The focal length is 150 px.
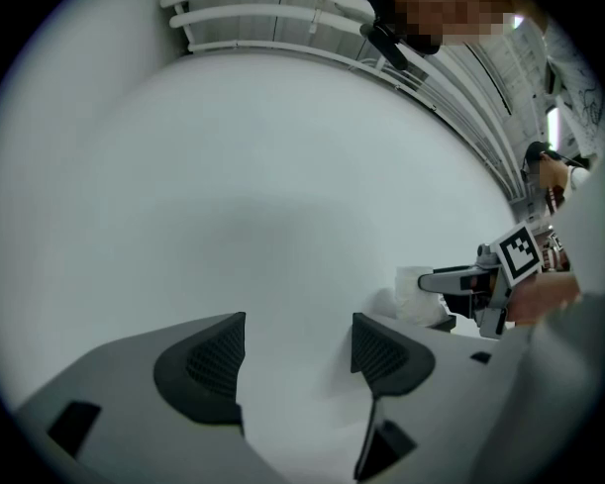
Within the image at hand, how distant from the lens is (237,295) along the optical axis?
0.203 m

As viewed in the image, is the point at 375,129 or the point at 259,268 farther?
the point at 375,129

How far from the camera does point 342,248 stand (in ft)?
0.856

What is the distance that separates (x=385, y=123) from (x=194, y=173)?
2.231 feet

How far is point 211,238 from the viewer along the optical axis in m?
0.215

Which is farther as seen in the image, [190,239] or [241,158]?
[241,158]

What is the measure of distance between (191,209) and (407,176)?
54.9 centimetres

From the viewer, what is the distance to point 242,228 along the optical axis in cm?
23.1

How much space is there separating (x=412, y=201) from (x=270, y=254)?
394 mm

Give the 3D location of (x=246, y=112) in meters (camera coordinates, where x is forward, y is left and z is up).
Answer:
(0.310, 0.148, 0.347)

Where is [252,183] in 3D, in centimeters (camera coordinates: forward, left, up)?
(25.6, 9.0, 10.8)

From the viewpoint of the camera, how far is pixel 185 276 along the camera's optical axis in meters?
0.190

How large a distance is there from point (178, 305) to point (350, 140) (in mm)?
528

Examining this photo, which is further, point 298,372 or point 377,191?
point 377,191

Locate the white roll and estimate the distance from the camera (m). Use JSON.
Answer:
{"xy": [415, 294], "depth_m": 0.195}

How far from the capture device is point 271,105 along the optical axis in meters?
0.339

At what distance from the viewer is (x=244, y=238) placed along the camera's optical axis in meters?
0.227

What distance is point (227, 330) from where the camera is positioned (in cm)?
6.3
